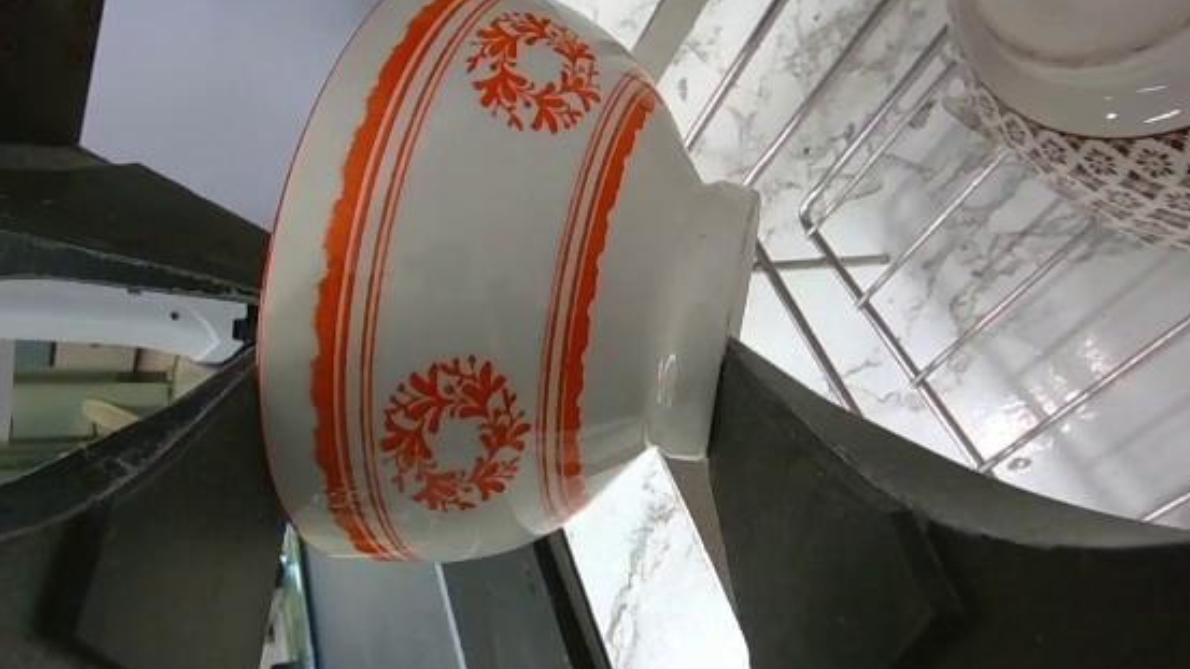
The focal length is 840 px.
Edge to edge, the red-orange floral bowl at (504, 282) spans 0.068 metres.
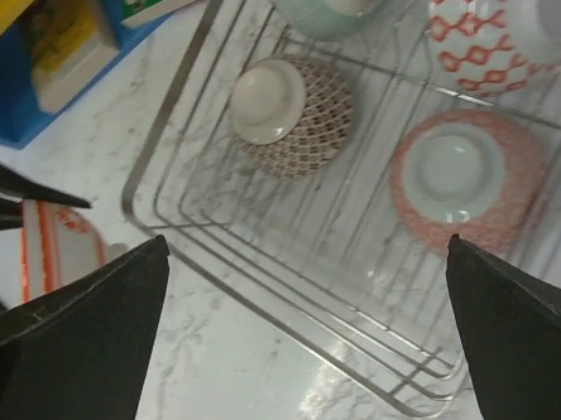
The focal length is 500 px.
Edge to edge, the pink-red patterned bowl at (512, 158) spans 0.100 metres.
